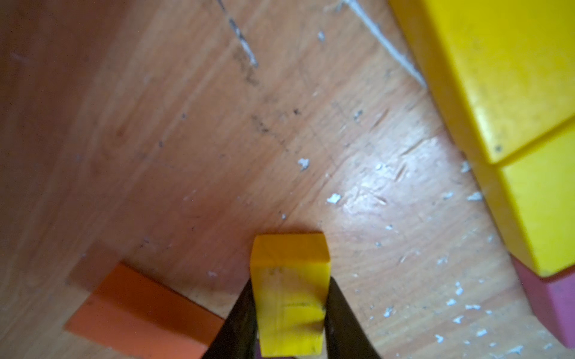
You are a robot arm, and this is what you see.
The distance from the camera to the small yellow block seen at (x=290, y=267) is 7.1 centimeters.
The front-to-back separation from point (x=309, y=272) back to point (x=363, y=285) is 2.3 centimeters.
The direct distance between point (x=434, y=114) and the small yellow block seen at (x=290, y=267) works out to 6.7 centimeters.
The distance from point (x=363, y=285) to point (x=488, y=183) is 6.3 centimeters.
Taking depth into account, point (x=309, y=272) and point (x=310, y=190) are 2.7 centimeters apart.
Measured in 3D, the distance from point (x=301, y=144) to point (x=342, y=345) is 6.0 centimeters.
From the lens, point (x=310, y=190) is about 7.4 centimeters away.
